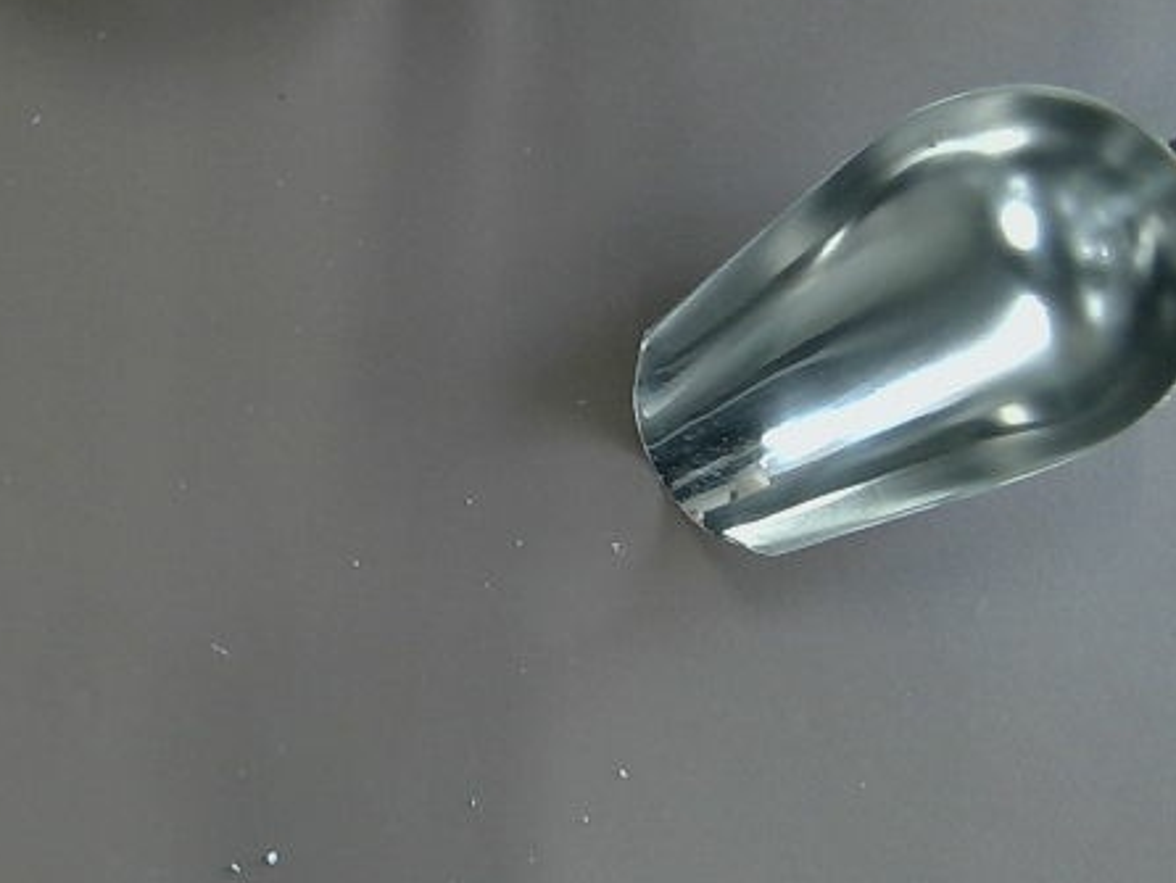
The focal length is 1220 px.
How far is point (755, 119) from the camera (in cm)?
36.0
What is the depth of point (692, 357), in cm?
33.5
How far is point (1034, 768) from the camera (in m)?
0.33
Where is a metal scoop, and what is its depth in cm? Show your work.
Pixel: (982, 296)
Edge pixels: (923, 111), (1049, 466)
Size in pixels = sqrt((1049 - 923)^2 + (466 - 111)^2) = 377 px
Physical size ≈ 9.7 cm
Depth = focal length * physical size / size in pixels = 1220 * 9.7 / 377 = 31.4 cm
